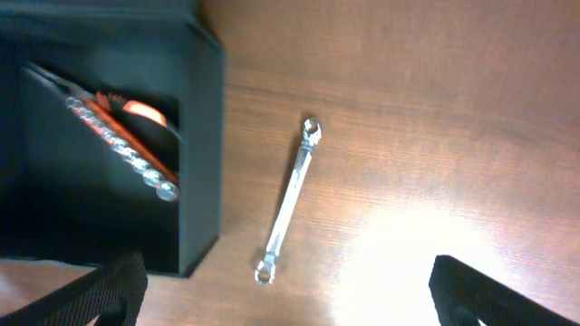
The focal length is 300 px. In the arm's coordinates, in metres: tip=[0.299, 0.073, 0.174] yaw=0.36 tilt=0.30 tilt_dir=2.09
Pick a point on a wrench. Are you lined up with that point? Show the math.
Wrench: at (265, 272)
Going straight down, the gripper lands at: (298, 173)
Offset right in the picture ≈ -0.032 m
Offset up in the picture ≈ -0.102 m
Picture right, in the arm's axes = (cos(yaw), sin(yaw)) = (cos(0.36), sin(0.36)) = (0.936, 0.352)
Picture up, in the arm's axes = (-sin(yaw), cos(yaw)) = (-0.352, 0.936)
Move = offset right × picture right + offset up × picture up = -0.032 × (0.936, 0.352) + (-0.102) × (-0.352, 0.936) = (0.006, -0.107) m
New position = tip + move = (0.299, 0.073) + (0.006, -0.107) = (0.305, -0.034) m
Distance to move = √(0.006² + (-0.107)²) = 0.107 m
Lined up (within 0.02 m)? 0.107 ≥ 0.02, so no
